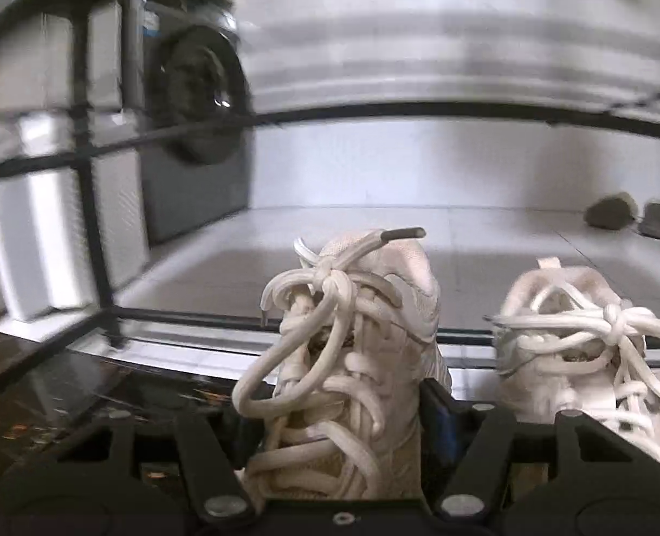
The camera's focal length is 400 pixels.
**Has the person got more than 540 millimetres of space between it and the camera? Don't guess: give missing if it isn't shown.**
missing

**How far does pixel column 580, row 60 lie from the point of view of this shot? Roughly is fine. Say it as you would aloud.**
one thousand sixty-two millimetres

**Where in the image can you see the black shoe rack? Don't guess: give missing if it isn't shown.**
column 289, row 115

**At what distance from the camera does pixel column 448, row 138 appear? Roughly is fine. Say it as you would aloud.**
one thousand two hundred ninety-two millimetres

